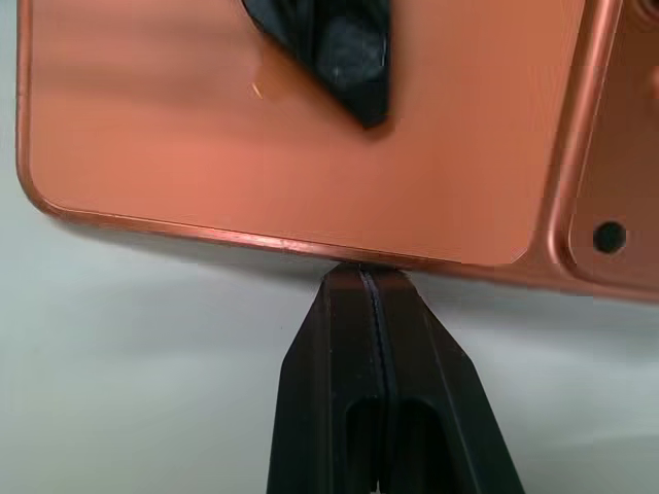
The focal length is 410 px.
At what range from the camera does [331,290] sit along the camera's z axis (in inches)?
2.94

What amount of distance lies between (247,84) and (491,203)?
58 mm

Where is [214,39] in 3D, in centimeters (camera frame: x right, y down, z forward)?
(-2.4, -4.6, 8.9)

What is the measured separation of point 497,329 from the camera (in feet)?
0.310

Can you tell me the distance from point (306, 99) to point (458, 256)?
0.155 feet

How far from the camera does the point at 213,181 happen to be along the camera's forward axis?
0.292ft

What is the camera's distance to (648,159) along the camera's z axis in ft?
0.247

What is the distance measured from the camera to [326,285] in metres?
0.076

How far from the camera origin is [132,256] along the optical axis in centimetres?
10.2

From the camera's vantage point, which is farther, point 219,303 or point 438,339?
point 219,303

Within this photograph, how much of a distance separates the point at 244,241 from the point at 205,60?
0.135 ft

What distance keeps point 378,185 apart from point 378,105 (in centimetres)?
1.7

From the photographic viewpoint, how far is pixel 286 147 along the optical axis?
0.089m

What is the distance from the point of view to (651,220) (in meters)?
0.076

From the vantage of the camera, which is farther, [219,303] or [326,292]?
[219,303]

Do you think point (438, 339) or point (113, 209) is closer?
point (438, 339)

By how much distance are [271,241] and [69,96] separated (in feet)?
0.182

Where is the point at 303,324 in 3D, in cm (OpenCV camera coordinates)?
(-0.4, 1.4, 7.2)

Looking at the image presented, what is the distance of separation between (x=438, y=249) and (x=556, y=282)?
0.079ft

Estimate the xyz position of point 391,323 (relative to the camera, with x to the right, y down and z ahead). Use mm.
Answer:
(11, 13, 69)

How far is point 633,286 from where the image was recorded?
7.8 cm
